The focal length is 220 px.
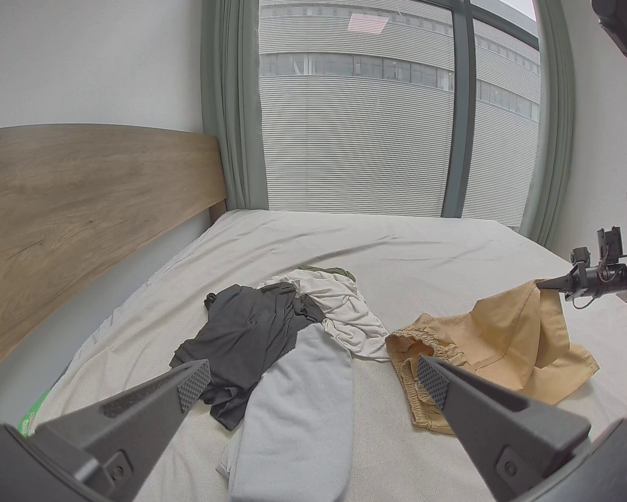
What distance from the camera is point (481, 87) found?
1.136 meters

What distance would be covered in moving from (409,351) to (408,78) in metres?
1.670

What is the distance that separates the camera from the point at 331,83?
124.6 centimetres

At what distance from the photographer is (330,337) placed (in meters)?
0.426

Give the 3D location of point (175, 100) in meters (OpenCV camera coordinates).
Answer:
(-0.666, -0.729, 0.844)

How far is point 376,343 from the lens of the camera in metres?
0.433

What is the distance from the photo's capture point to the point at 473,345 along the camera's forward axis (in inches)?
15.06

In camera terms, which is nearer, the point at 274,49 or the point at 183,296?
the point at 183,296

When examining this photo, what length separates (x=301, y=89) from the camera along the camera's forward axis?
1.256m

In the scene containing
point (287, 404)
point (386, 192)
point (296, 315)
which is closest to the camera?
point (287, 404)

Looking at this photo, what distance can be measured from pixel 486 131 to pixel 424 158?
53.6cm

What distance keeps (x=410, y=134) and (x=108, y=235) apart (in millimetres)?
1707

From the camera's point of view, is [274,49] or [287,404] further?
[274,49]

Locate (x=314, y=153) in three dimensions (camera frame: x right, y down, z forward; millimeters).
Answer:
(9, -650, 1413)

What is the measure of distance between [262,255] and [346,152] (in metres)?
1.002

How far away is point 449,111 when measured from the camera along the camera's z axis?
130.9cm

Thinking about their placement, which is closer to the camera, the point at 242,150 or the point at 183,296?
the point at 183,296

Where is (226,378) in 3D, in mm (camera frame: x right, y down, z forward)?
(-138, 202, 311)

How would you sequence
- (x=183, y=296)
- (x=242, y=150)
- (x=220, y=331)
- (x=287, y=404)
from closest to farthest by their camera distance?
(x=287, y=404) → (x=220, y=331) → (x=183, y=296) → (x=242, y=150)

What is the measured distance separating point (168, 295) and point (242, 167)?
0.991 meters

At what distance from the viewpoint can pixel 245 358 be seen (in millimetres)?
353

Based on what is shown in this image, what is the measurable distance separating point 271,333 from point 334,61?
1.614 meters

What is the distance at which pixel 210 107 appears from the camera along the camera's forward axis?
113.4cm
